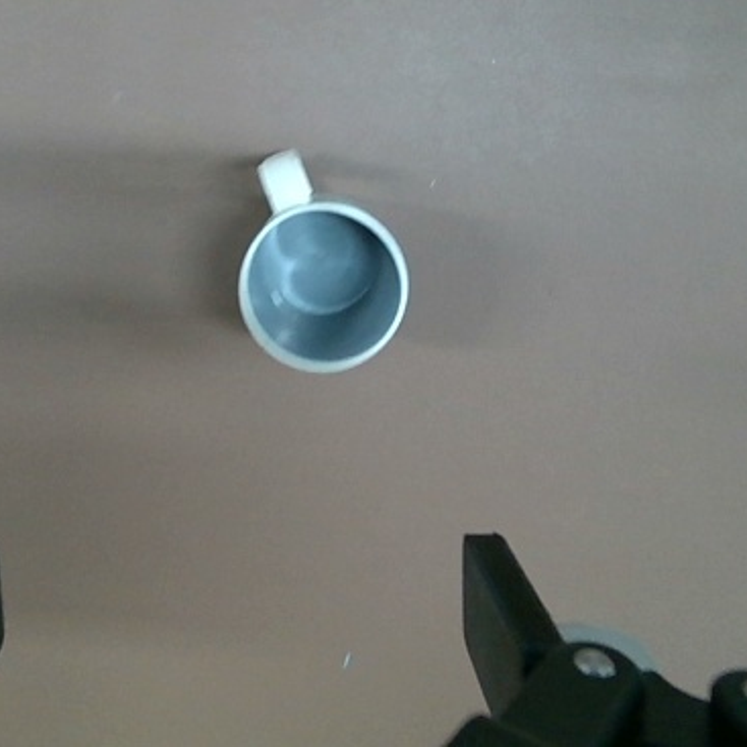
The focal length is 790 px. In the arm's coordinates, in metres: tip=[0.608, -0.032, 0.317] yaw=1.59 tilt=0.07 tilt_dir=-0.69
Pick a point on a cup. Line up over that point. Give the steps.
Cup: pixel (324, 269)
Going straight down, the gripper lands at: (287, 273)
Error right in the image ≈ 0.023 m
Error up in the image ≈ 0.003 m
Image right, in the arm's axes = (cos(yaw), sin(yaw)) = (cos(1.59), sin(1.59)) = (-0.019, 1.000)
Image up, in the arm's axes = (-sin(yaw), cos(yaw)) = (-1.000, -0.019)
Move = error right * image right + error up * image up = 0.023 * (-0.019, 1.000) + 0.003 * (-1.000, -0.019) = (-0.003, 0.023) m
New position = tip + move = (0.608, -0.032) + (-0.003, 0.023) = (0.605, -0.009) m
Length of the move = sqrt((-0.003)^2 + 0.023^2) = 0.023 m
Lined up to begin with (within 0.02 m)? 0.023 >= 0.02, so no
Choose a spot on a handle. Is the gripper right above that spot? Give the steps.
Handle: pixel (283, 176)
Going straight down, the gripper lands at: (287, 273)
Error right in the image ≈ -0.001 m
Error up in the image ≈ 0.059 m
Image right, in the arm's axes = (cos(yaw), sin(yaw)) = (cos(1.59), sin(1.59)) = (-0.019, 1.000)
Image up, in the arm's axes = (-sin(yaw), cos(yaw)) = (-1.000, -0.019)
Move = error right * image right + error up * image up = -0.001 * (-0.019, 1.000) + 0.059 * (-1.000, -0.019) = (-0.059, -0.002) m
New position = tip + move = (0.608, -0.032) + (-0.059, -0.002) = (0.549, -0.034) m
Length of the move = sqrt((-0.059)^2 + (-0.002)^2) = 0.059 m
Lined up (within 0.02 m)? 0.059 >= 0.02, so no
